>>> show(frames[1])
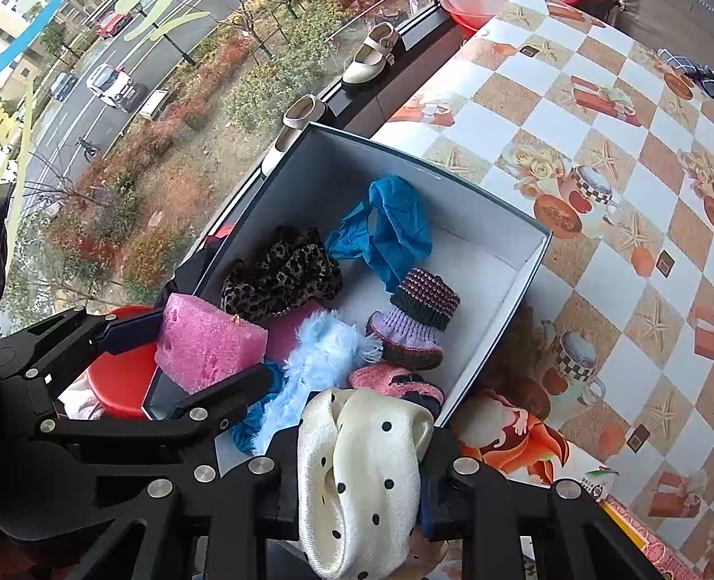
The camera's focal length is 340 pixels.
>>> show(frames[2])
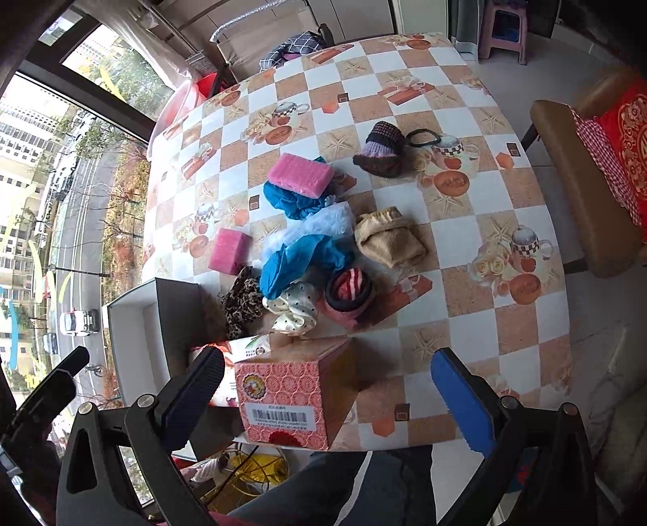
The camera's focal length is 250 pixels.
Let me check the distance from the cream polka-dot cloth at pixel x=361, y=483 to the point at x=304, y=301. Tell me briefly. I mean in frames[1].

Close to 8.8 in.

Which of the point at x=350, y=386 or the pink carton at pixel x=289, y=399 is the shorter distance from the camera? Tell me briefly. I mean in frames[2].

The pink carton at pixel x=289, y=399 is nearer the lens.

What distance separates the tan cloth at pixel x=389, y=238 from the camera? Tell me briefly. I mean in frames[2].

Roughly 10.7 in.

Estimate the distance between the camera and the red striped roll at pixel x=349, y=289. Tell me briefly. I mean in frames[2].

The depth is 11.1 in.

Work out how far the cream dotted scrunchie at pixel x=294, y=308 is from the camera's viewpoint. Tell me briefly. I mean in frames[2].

Roughly 10.8 in from the viewpoint.

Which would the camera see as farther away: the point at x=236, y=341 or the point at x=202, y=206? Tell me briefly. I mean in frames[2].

It would be the point at x=202, y=206.

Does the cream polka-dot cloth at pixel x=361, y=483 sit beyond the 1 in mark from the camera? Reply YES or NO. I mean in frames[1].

YES.

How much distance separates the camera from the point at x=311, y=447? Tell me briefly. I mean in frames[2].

Roughly 6.5 in.

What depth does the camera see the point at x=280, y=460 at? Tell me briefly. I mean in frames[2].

It's about 32.9 in away.

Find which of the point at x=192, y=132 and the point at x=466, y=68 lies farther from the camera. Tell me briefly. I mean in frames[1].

The farther one is the point at x=192, y=132.

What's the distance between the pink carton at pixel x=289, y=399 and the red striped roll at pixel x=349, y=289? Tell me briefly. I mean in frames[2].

Looks like 5.7 in.

